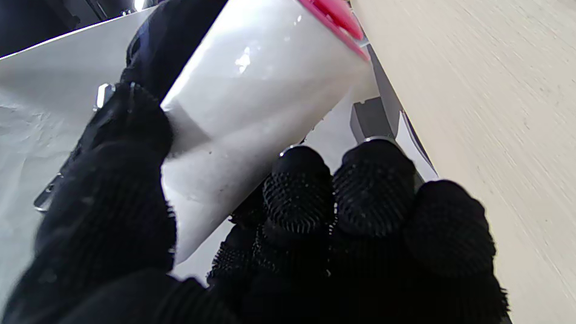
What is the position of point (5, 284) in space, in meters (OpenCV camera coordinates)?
(-0.501, 0.218, 0.561)

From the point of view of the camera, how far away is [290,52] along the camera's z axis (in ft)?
0.288

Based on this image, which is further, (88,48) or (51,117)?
(88,48)

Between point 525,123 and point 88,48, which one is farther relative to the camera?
point 88,48

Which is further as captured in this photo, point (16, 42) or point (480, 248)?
point (16, 42)

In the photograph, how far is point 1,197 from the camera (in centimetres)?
68.2

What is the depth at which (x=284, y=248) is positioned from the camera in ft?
0.343

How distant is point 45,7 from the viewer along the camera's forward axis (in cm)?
343.6

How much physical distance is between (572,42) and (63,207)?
310 mm

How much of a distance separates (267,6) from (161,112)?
4.1cm

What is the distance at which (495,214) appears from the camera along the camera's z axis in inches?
15.41

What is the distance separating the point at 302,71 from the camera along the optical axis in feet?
0.297

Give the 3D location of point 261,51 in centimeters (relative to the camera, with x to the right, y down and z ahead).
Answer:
(-0.7, -3.0, 8.9)

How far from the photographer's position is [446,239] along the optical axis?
0.086 meters

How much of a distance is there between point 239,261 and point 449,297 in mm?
68

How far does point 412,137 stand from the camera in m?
0.689

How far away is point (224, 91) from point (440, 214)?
68 mm
